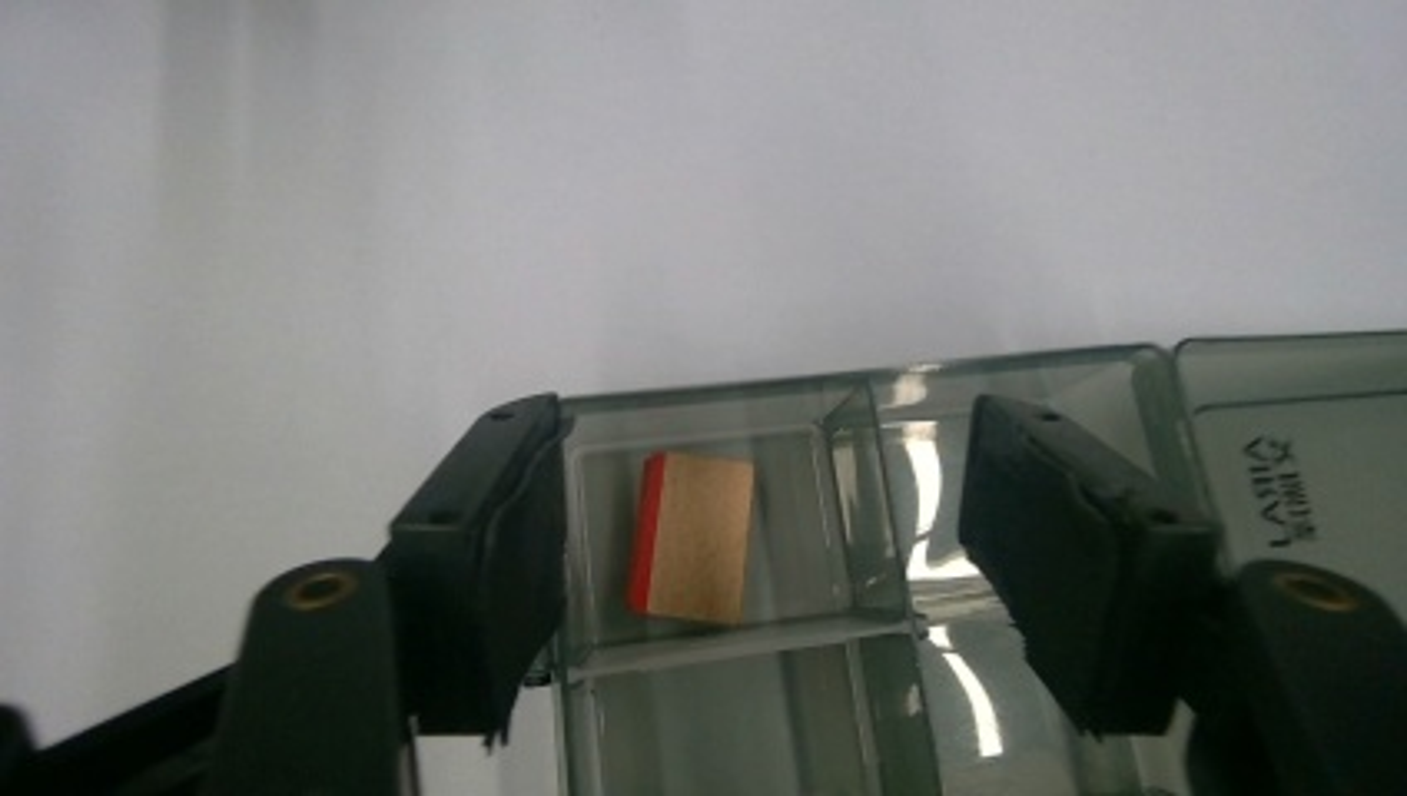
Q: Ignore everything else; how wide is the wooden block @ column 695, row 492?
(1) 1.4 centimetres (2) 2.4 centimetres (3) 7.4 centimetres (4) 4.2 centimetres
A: (2)
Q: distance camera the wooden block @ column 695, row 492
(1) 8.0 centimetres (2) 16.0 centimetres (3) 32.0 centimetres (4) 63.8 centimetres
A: (2)
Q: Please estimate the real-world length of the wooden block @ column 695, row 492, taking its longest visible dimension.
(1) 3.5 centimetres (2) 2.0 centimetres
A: (1)
